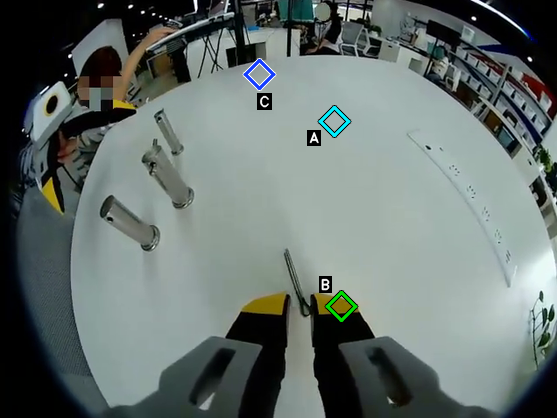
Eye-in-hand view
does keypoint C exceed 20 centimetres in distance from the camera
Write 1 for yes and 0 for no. 1
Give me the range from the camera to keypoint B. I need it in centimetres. 8.5 centimetres.
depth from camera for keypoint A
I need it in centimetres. 23.6 centimetres.
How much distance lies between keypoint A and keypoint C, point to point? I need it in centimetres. 26.6 centimetres.
